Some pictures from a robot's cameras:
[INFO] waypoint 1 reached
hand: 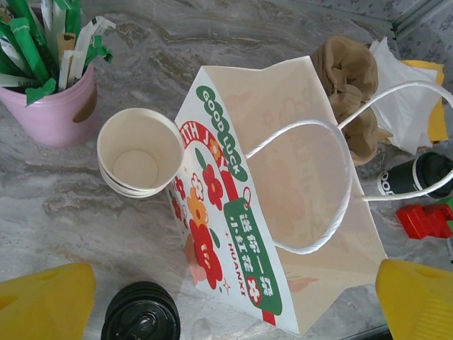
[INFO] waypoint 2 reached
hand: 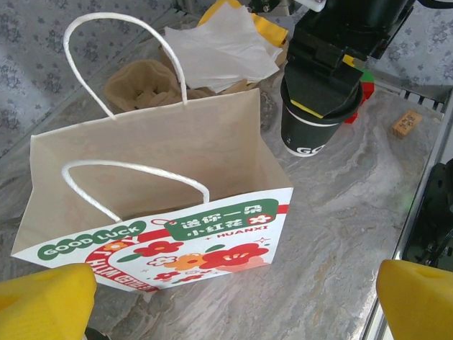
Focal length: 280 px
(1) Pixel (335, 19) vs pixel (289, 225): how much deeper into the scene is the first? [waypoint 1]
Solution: Depth difference is 33.7 cm.
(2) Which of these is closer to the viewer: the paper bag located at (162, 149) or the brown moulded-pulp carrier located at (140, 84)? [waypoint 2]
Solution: The paper bag, by the look of it.
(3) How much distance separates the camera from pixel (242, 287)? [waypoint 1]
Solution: Maybe 26.5 cm.
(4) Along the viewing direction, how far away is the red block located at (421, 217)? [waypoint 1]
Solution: Around 58.6 cm.
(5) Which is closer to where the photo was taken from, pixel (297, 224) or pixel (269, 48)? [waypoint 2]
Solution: Going with pixel (297, 224).
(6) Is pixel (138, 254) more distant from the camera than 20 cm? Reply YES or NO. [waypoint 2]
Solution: YES
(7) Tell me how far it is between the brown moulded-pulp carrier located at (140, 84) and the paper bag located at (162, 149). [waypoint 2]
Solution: Best guess: 23.4 cm.
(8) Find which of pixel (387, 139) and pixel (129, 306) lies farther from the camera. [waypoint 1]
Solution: Pixel (387, 139) is further away.
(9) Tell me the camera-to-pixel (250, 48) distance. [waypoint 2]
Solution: Somewhere near 61.2 cm.
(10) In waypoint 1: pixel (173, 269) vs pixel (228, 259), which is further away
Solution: That would be pixel (173, 269).
